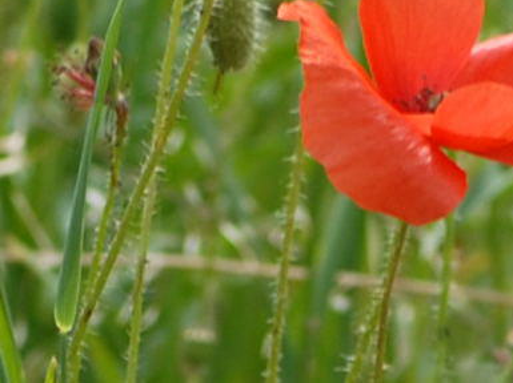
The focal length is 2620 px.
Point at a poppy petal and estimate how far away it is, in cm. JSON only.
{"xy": [365, 130], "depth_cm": 46.2}
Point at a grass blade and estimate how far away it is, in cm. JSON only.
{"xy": [81, 184], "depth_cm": 45.5}
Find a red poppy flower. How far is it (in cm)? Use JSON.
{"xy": [452, 88], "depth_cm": 51.3}
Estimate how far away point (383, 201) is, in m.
0.457
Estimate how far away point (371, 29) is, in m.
0.492
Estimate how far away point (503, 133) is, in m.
0.468
